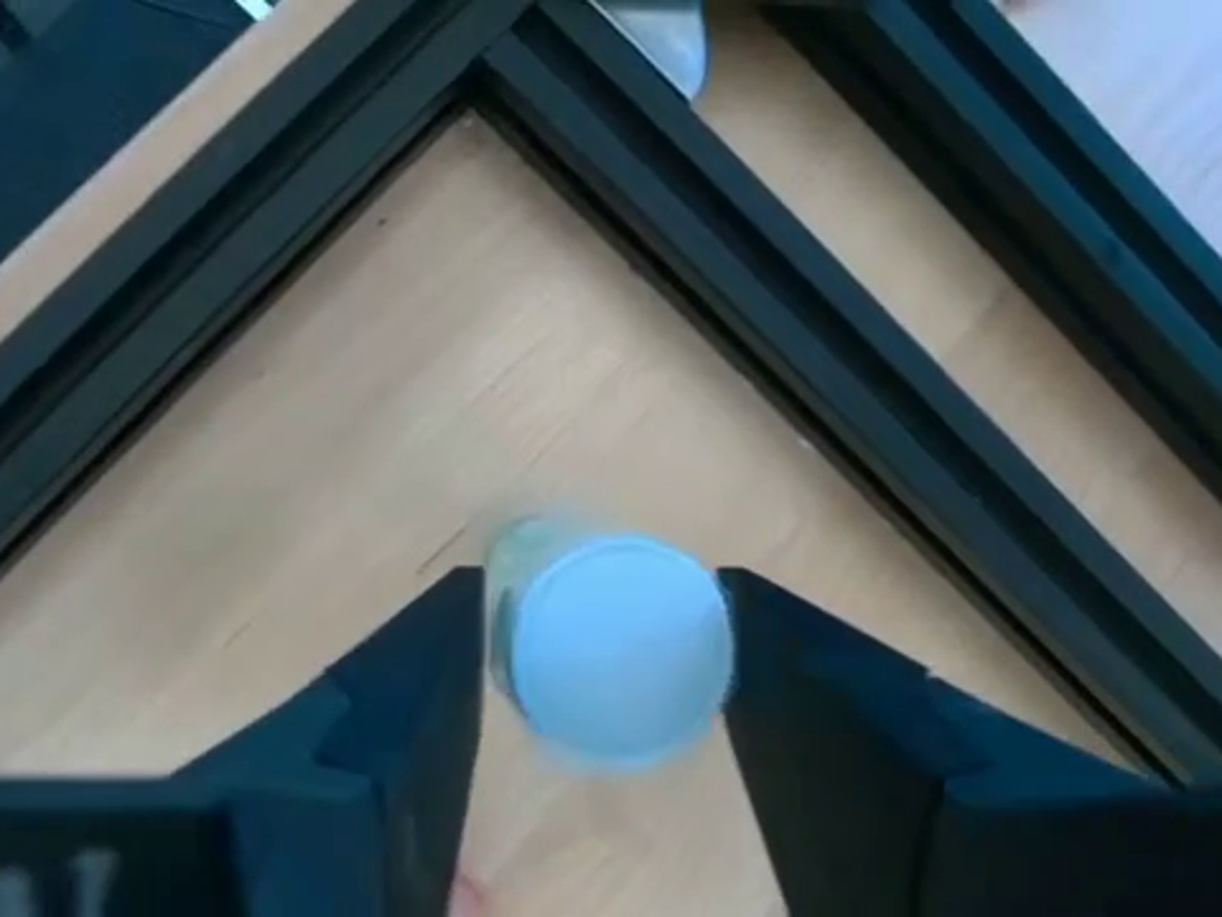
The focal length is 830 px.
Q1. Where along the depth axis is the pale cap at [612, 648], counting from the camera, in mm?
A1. 90 mm

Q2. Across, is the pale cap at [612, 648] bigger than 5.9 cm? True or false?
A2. false

